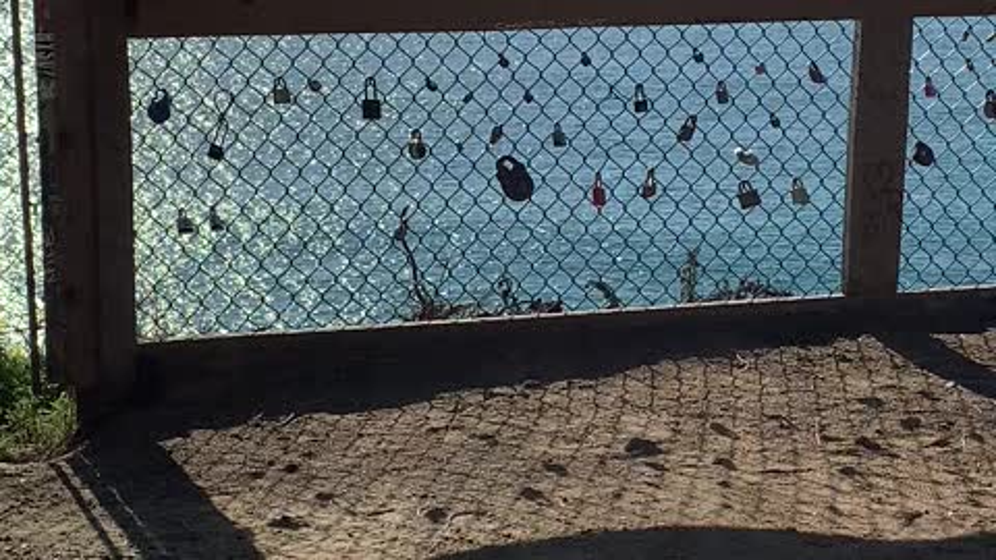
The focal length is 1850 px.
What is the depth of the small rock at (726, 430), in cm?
489.5
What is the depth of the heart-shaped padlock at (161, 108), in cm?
506.4
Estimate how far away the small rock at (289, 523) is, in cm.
424.2
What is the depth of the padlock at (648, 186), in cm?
555.1
